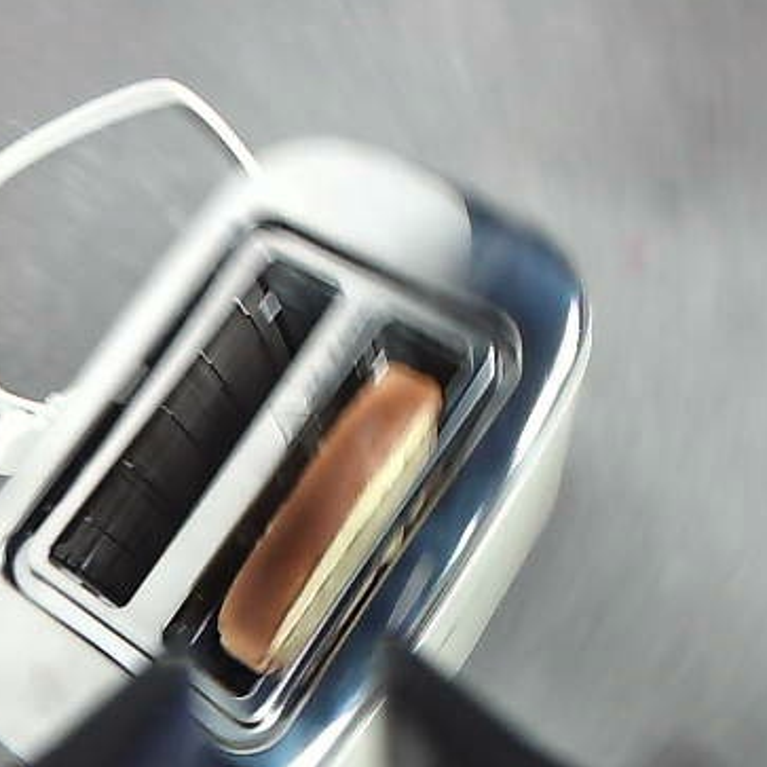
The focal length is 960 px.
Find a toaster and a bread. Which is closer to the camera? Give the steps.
Toaster: at (334, 265), depth ≈ 35.5 cm
Bread: at (328, 522), depth ≈ 28.2 cm
Depths: 28.2 < 35.5
Closer: bread
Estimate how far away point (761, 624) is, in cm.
45.5
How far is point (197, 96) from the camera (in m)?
0.628
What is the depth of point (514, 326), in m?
0.331
